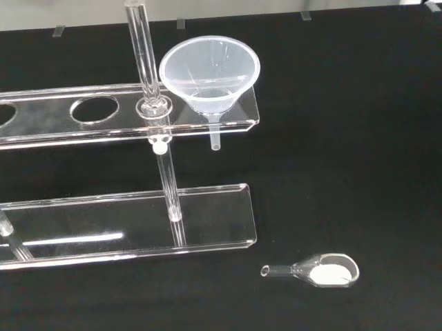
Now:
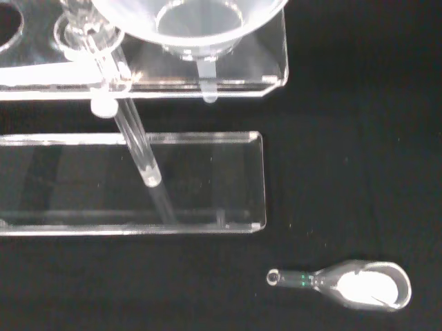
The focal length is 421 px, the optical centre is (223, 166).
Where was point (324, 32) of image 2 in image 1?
[286, 121]
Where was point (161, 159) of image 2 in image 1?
[182, 203]
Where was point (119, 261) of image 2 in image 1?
[155, 271]
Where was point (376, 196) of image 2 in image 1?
[331, 218]
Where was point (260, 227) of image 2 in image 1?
[253, 242]
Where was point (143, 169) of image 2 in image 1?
[170, 206]
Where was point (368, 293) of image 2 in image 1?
[330, 277]
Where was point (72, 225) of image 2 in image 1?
[119, 251]
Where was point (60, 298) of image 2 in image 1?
[114, 298]
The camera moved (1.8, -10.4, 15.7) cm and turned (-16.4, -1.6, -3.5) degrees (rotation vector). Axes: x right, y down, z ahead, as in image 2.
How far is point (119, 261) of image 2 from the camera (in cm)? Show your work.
Match in image 1: (155, 271)
Lens distortion: small
Corrected for the turn = (155, 271) rotated by (16.4, 1.6, 3.5) degrees = (166, 144)
Disparity in y = 144 - 261 = -117 px
Pixels from centre = 144 - 166 = -22 px
Depth = (focal length * move down - pixels from centre * move ahead) / disparity = (421 * (-10.4) - (-22) * 15.7) / (-117) = (-4378.4 - (-345.4)) / (-117) = -4033 / (-117) = 34.5 cm
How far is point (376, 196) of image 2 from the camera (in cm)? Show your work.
Match in image 1: (331, 218)
Lens distortion: small
Corrected for the turn = (331, 218) rotated by (16.4, 1.6, 3.5) degrees = (344, 104)
Disparity in y = 104 - 196 = -92 px
Pixels from centre = 104 - 166 = -62 px
Depth = (focal length * move down - pixels from centre * move ahead) / disparity = (421 * (-10.4) - (-62) * 15.7) / (-92) = (-4378.4 - (-973.4)) / (-92) = -3405 / (-92) = 37.0 cm
